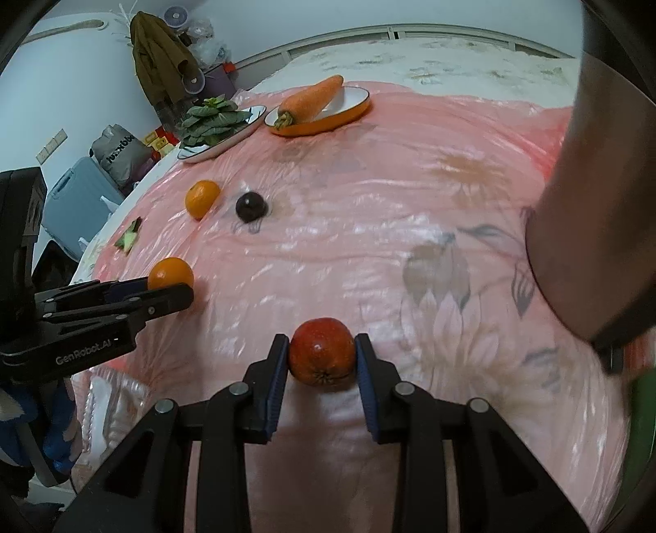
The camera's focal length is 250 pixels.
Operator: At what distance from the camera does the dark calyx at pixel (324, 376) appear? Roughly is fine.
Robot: 0.10 m.
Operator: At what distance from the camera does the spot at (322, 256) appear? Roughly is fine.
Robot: 0.18 m.
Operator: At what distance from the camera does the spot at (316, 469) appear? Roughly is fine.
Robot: 0.10 m.
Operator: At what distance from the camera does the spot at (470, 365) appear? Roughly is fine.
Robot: 0.11 m.
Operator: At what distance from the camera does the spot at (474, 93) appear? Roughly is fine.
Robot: 0.27 m.
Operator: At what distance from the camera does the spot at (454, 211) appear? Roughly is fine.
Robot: 0.17 m.
